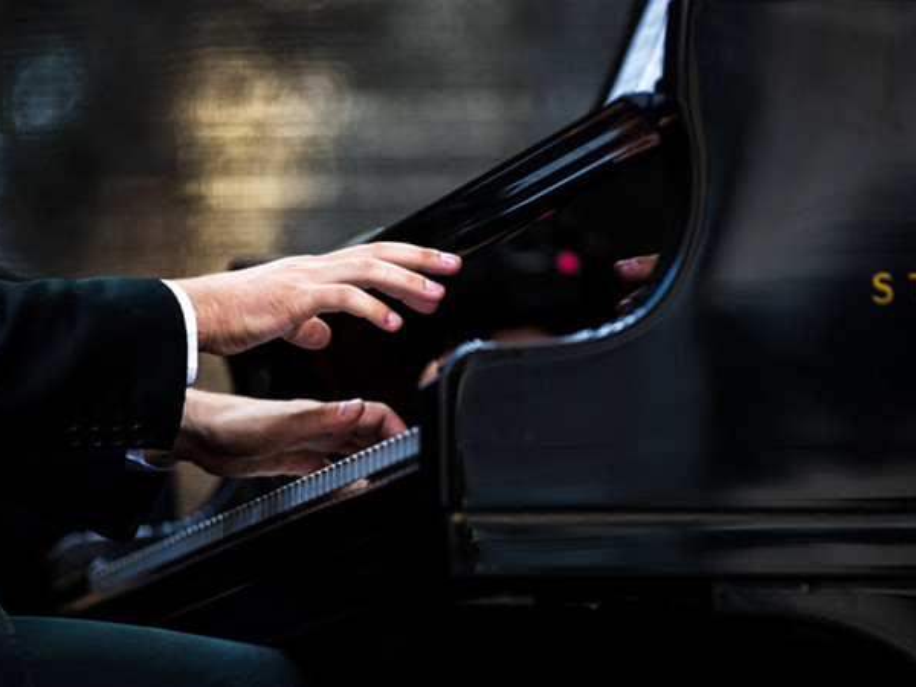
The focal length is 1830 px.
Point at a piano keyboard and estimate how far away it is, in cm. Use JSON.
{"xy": [255, 513], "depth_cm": 122.8}
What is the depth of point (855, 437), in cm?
95.7
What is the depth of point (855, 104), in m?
0.96
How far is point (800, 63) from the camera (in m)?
0.96
